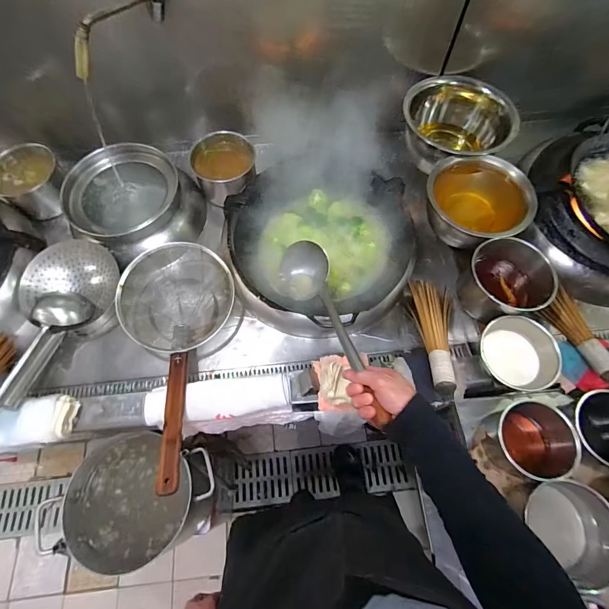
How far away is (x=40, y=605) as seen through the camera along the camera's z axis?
1.253m

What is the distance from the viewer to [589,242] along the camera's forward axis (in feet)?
2.947

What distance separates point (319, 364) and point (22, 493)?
4.757ft

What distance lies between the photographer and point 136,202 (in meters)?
1.008

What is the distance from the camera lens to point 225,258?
3.081 feet

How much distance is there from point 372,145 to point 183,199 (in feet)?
1.853

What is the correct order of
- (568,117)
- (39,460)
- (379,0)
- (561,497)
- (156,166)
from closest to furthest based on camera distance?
1. (561,497)
2. (379,0)
3. (156,166)
4. (568,117)
5. (39,460)

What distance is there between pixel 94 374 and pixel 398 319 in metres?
0.849

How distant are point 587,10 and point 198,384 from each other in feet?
5.270

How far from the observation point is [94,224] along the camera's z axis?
97.6cm

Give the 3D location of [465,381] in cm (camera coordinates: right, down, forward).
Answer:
(37.7, 18.1, 81.4)

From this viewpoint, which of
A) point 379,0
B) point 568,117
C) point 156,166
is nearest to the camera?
point 379,0

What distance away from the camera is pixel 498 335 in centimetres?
86.3

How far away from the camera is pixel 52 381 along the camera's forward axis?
0.913m

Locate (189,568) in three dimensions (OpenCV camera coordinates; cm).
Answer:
(-43.1, 99.1, 130.2)

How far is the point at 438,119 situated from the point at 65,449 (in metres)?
1.921

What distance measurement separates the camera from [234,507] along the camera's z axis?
4.518 ft

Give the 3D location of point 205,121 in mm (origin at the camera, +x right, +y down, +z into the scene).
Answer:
(-353, -653, 1237)

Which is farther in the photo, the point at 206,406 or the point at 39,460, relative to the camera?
the point at 39,460

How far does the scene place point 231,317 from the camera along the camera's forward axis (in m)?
0.967

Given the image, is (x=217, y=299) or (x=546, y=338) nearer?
(x=546, y=338)

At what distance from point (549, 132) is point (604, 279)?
73.7cm

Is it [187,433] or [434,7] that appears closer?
[187,433]
